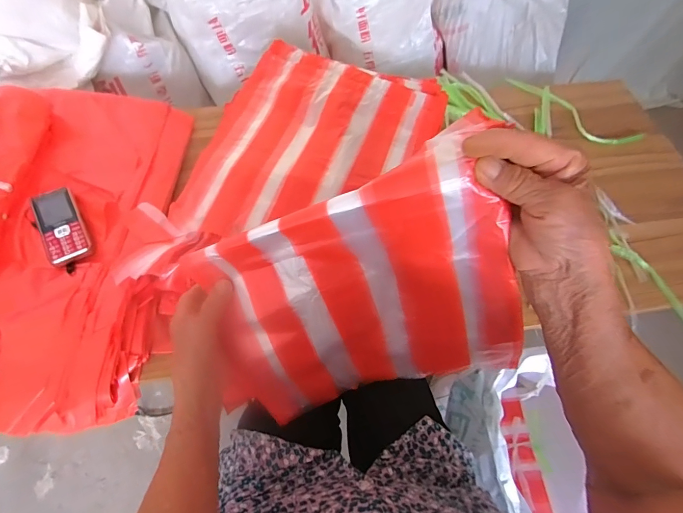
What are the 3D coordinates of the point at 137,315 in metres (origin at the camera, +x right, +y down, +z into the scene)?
(-0.267, 0.078, 0.442)

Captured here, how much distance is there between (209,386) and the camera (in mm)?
336

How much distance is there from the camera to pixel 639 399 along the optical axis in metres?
0.268

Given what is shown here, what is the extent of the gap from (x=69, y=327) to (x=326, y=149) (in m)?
0.407

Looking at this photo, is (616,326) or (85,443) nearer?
(616,326)

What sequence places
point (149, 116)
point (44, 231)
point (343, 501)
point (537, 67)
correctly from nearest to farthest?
point (343, 501)
point (44, 231)
point (149, 116)
point (537, 67)

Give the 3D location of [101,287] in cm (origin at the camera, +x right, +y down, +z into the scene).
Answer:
(-31.2, 4.1, 43.7)

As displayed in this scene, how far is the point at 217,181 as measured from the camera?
0.507 metres

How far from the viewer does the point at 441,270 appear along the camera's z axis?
334 millimetres

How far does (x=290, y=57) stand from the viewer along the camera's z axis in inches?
23.65

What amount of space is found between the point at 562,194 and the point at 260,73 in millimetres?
519

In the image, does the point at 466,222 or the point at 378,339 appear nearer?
the point at 466,222

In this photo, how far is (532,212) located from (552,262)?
4.4 centimetres

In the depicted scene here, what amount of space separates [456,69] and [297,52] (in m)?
0.515

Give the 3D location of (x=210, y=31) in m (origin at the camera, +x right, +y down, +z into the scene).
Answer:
(-0.261, -0.439, 0.715)

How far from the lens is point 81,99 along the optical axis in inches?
23.12

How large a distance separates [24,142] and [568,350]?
0.716m

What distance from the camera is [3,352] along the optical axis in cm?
38.3

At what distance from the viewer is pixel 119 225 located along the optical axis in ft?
1.618

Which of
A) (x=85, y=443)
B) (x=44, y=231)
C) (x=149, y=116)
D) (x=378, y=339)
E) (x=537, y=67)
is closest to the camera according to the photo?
(x=378, y=339)

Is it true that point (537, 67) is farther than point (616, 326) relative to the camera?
Yes

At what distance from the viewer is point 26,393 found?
0.375 metres

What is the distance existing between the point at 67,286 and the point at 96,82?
0.521 m
